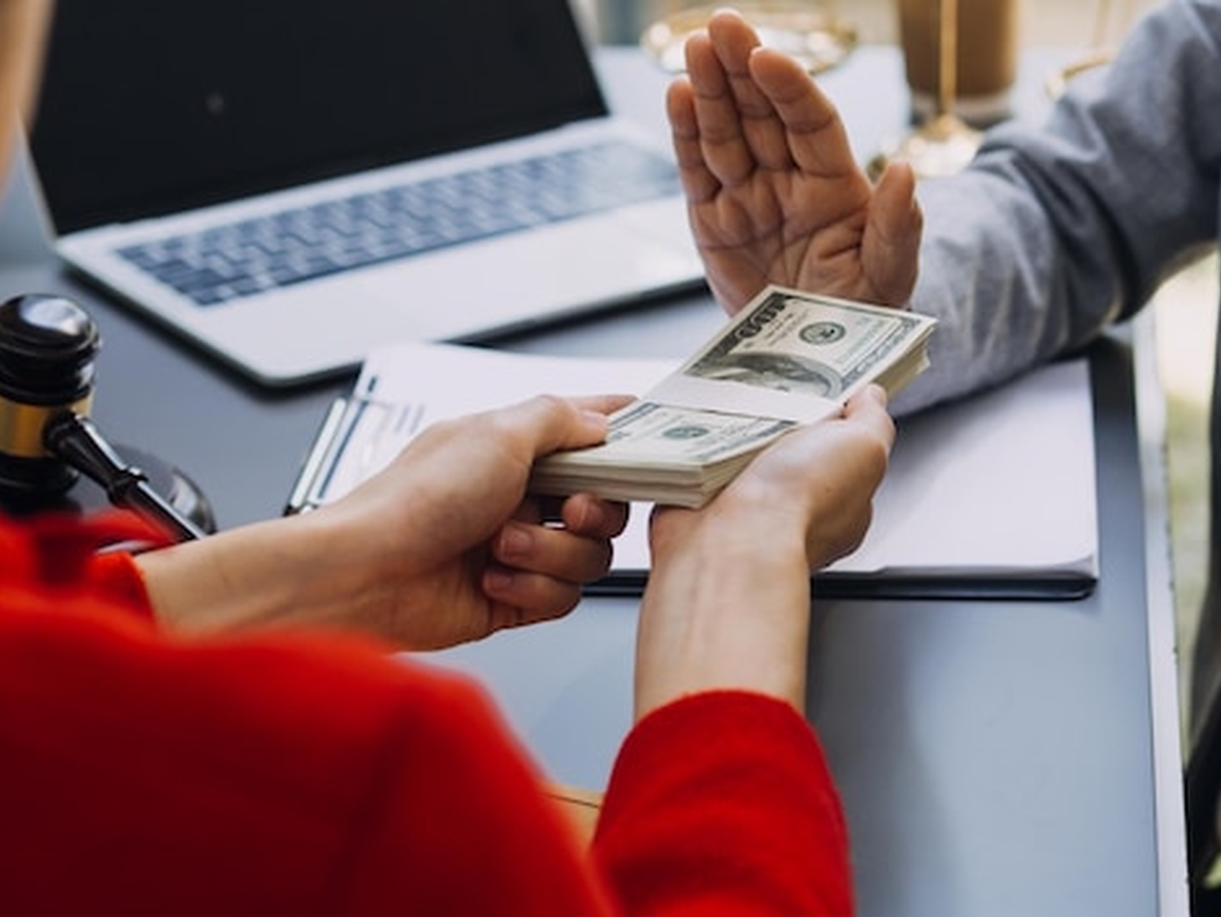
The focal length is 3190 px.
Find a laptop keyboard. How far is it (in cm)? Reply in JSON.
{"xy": [401, 222], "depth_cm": 144.1}
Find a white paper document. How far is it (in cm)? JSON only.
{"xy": [928, 500], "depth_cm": 120.1}
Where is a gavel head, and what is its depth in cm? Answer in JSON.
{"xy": [29, 396], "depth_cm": 115.6}
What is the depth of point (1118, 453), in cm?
125.6
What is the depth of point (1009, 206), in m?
1.324
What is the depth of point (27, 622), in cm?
78.9
